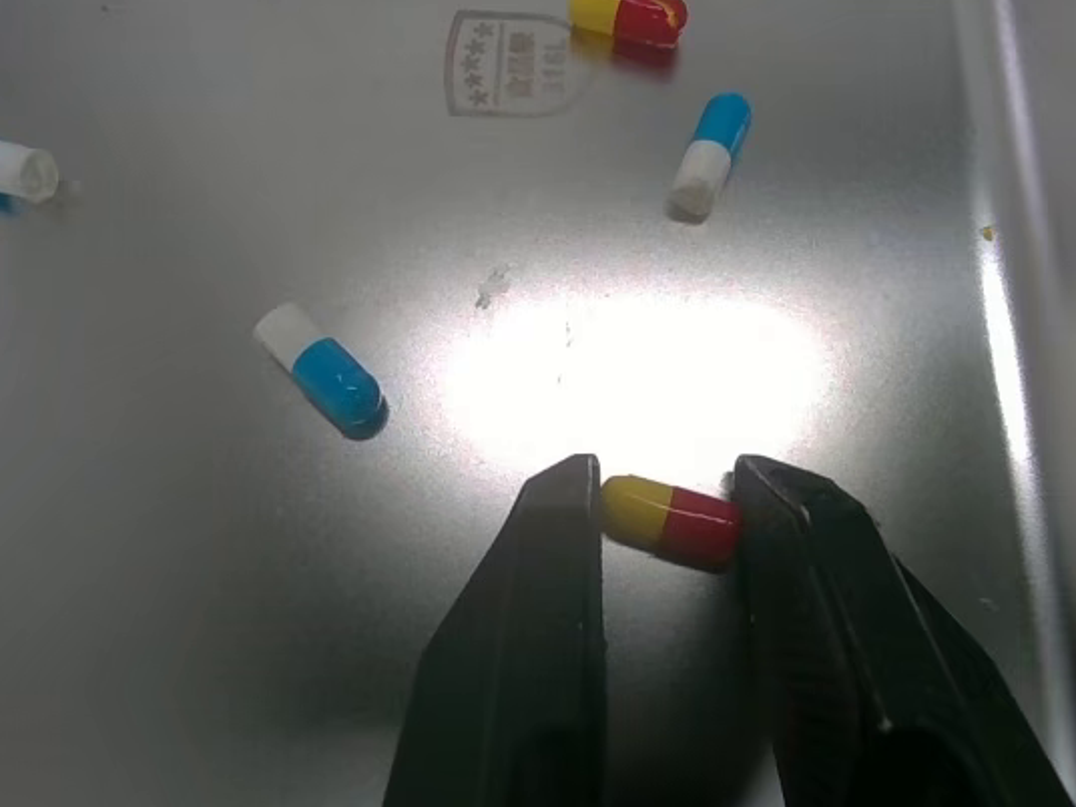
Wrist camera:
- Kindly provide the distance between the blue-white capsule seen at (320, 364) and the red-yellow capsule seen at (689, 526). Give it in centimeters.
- 5.3 cm.
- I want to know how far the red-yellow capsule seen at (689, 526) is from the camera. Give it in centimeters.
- 9.9 cm.
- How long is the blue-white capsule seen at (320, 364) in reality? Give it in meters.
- 0.023 m.
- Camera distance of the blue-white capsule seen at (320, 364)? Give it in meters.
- 0.105 m.
